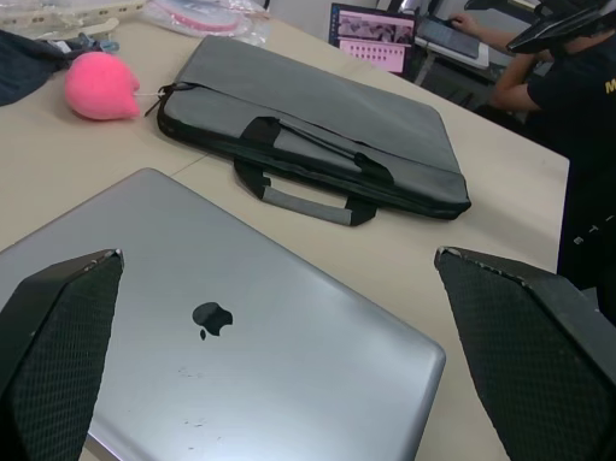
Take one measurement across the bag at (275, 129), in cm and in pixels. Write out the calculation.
Physical size ≈ 39.2 cm
Edge pixels: (161, 90), (467, 195)
Size in pixels = √((467 − 161)² + (195 − 90)²) = 324 px
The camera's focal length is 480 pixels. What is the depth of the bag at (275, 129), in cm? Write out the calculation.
Distance from the camera = focal length × physical size ÷ size in pixels = 480 × 39.2 ÷ 324 = 58.1 cm
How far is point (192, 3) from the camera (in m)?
0.86
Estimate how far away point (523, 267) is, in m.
0.08
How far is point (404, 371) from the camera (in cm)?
36.3
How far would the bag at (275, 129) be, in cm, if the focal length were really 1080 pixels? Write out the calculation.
Distance from the camera = focal length × physical size ÷ size in pixels = 1080 × 39.2 ÷ 324 = 130.7 cm
